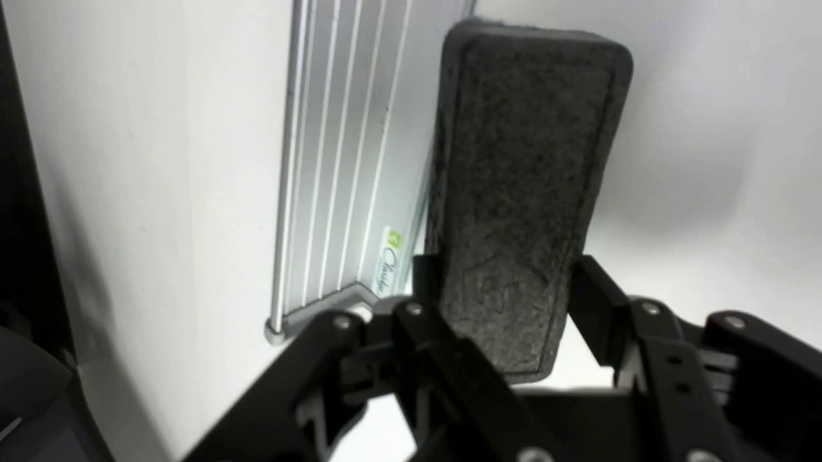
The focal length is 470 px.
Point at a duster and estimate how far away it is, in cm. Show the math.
Location: (521, 193)
Edge pixels: (429, 192), (592, 213)
Apparent span = sqrt((592 - 429)**2 + (213 - 192)**2) = 164 px
Actual span ~ 5.0 cm
Depth = focal length * actual span / apparent span = 470 * 5.0 / 164 = 14.3 cm
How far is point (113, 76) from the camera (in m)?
0.567
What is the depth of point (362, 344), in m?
0.117
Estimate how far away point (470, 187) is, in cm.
14.1
